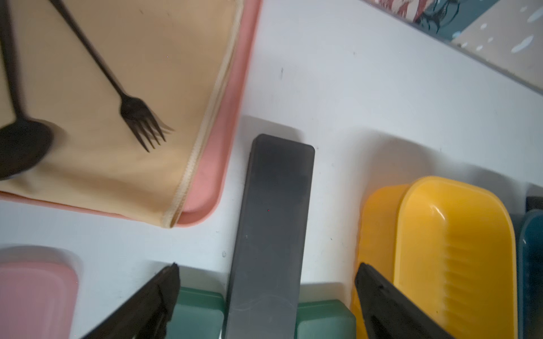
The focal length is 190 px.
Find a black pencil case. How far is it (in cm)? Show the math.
Position in the image: (273, 234)
Edges: (236, 235), (304, 243)
Span in pixels = √((304 − 236)² + (243 − 235)²) = 68 px
True span ≈ 7.2 cm
Depth = focal length × true span ÷ span in pixels = 190 × 7.2 ÷ 68 = 20.1 cm
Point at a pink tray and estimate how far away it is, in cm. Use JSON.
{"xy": [223, 117], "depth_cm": 21.0}
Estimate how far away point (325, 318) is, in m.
0.197
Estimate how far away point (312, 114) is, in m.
0.240
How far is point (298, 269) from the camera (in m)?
0.197
